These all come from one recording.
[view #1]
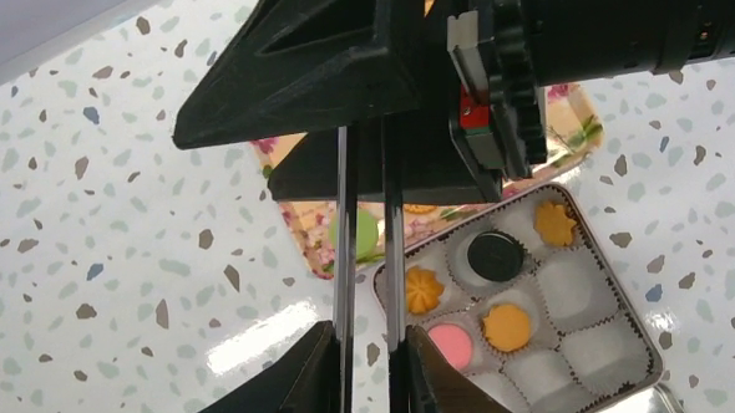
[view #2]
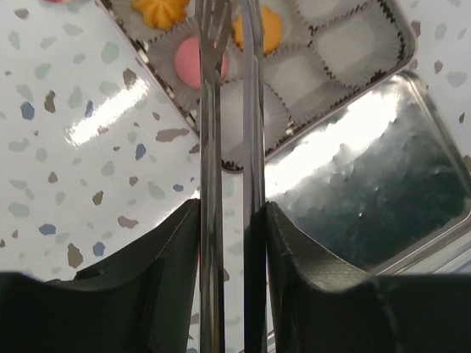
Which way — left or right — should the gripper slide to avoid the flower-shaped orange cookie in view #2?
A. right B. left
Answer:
A.
